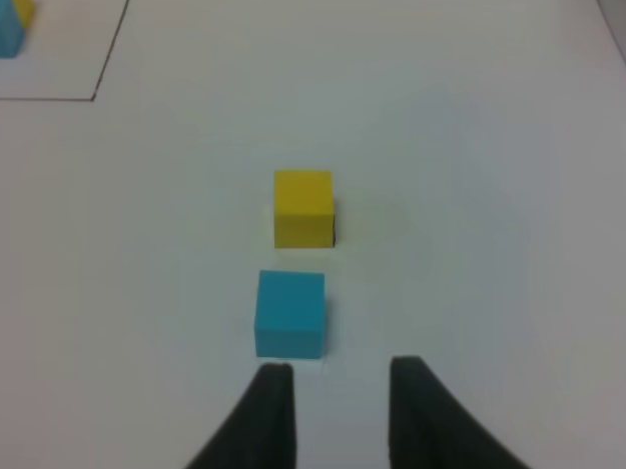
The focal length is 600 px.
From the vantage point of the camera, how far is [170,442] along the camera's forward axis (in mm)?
347

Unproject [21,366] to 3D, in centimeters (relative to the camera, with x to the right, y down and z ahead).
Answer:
(-17.8, 8.1, 37.1)

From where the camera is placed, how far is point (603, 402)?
371 millimetres

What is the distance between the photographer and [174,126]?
506mm

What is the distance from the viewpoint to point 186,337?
1.273ft

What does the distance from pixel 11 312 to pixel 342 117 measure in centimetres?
29.7

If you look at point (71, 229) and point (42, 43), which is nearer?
point (71, 229)

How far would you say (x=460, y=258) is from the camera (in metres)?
0.435

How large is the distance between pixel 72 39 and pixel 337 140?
272 millimetres

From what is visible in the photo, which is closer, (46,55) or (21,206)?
(21,206)

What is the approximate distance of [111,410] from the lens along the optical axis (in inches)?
14.05

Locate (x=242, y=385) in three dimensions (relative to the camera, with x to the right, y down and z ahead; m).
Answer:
(-0.043, 0.093, 0.370)

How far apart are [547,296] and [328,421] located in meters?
0.177

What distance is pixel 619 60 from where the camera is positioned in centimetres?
58.2

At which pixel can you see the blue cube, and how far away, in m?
[290,314], 0.359 m

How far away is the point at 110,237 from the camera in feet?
1.423

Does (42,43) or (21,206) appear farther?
(42,43)

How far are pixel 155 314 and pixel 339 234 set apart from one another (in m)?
0.142

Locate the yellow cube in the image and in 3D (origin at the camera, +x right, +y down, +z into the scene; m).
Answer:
(303, 209), at (-0.006, -0.017, 0.407)
